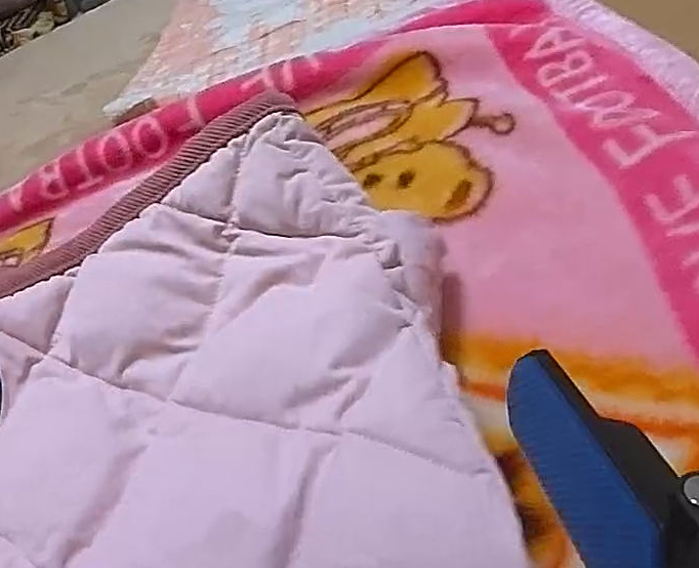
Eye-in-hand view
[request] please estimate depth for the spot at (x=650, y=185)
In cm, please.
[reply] 32.8 centimetres
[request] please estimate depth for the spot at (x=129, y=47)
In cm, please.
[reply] 101.7 centimetres
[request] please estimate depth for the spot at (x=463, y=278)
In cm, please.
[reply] 33.8 centimetres
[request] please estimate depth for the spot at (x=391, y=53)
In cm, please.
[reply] 51.0 centimetres
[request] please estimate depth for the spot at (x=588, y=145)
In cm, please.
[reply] 36.9 centimetres
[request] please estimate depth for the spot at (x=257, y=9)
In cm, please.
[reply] 87.3 centimetres
